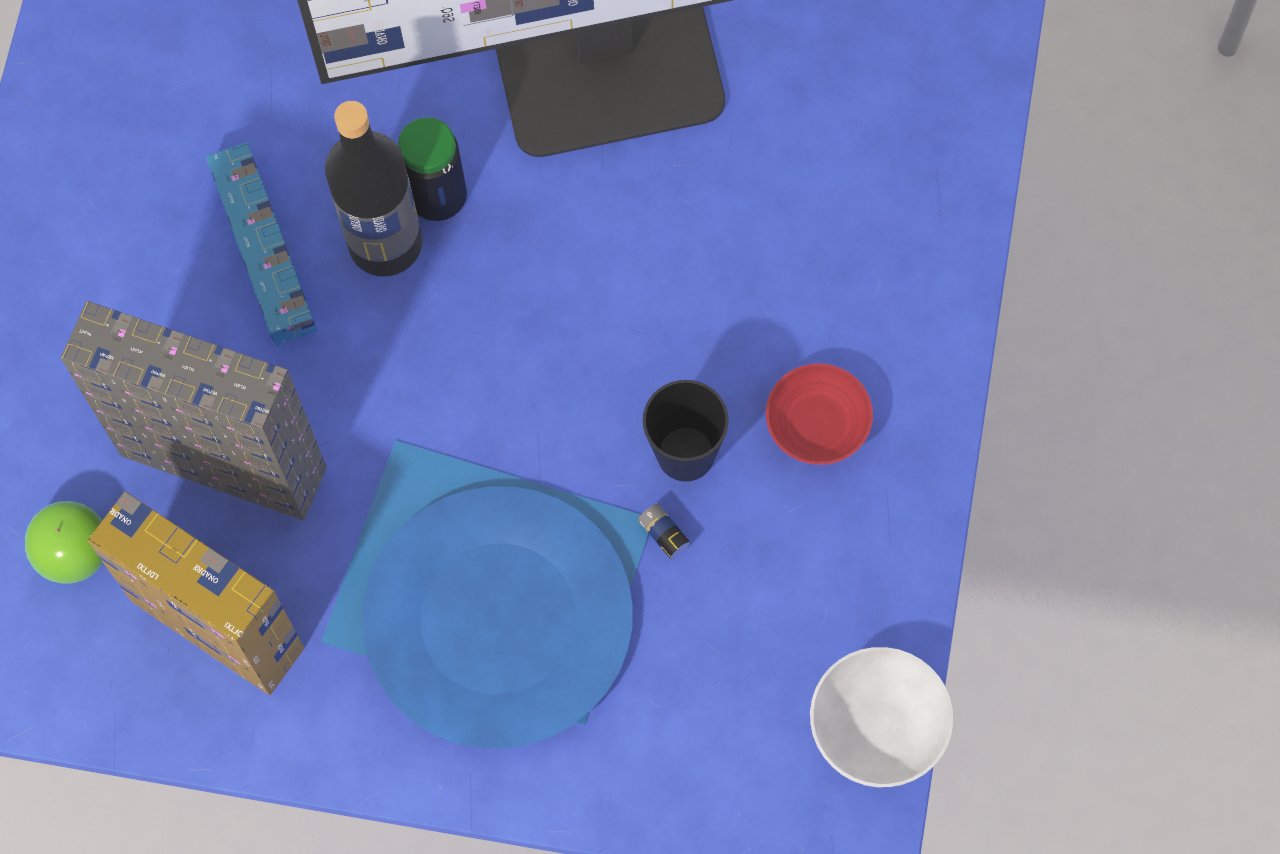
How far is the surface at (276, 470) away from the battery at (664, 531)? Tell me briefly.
Roughly 38 cm in a straight line.
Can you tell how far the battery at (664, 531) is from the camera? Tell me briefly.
It's 275 cm away.
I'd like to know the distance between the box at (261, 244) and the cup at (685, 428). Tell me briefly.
46 cm or so.
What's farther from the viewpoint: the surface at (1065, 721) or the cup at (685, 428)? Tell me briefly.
The surface at (1065, 721) sits farther back.
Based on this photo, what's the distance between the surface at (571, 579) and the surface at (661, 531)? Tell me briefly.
My estimate is 10 cm.
